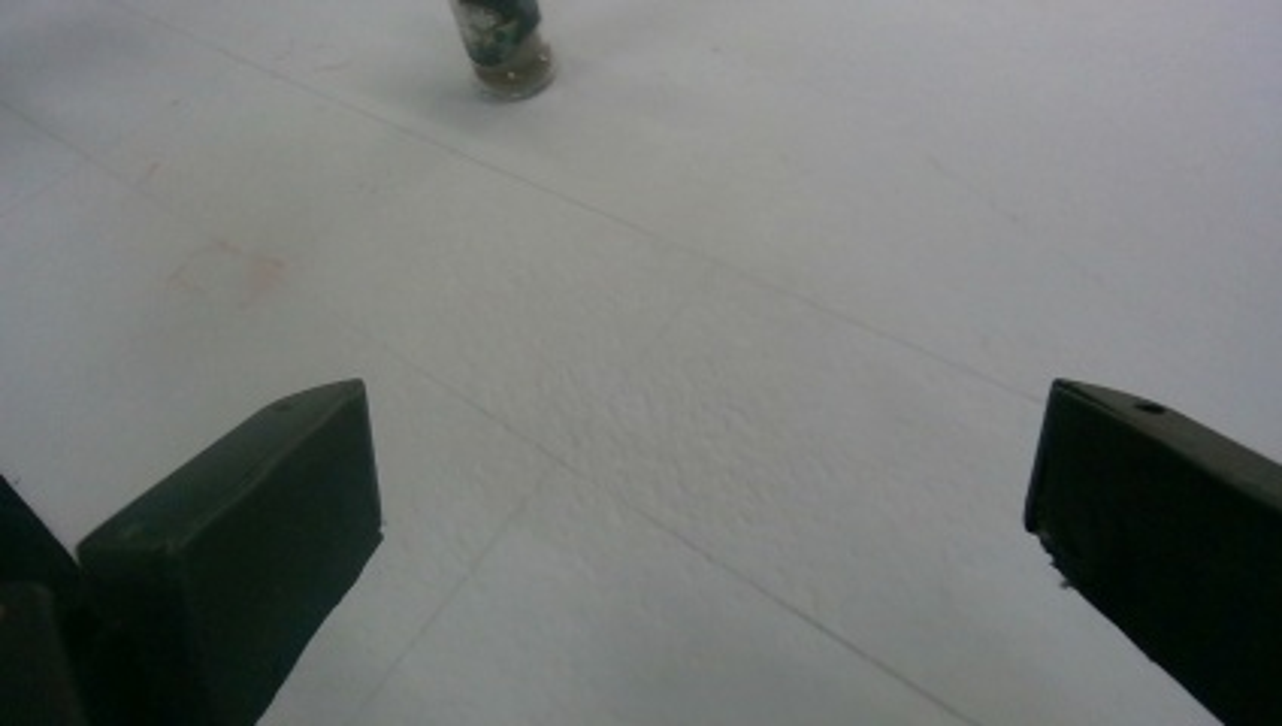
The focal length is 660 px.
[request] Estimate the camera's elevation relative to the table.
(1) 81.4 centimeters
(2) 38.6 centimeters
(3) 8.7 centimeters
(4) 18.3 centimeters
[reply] (4) 18.3 centimeters
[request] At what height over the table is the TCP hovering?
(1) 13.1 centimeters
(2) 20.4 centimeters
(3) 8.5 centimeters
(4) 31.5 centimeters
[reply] (3) 8.5 centimeters
